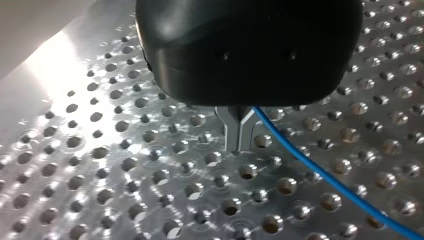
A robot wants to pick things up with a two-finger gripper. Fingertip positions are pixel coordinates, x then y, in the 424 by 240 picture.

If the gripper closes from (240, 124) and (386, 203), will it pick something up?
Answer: Yes

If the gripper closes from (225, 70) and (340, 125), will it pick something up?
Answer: No

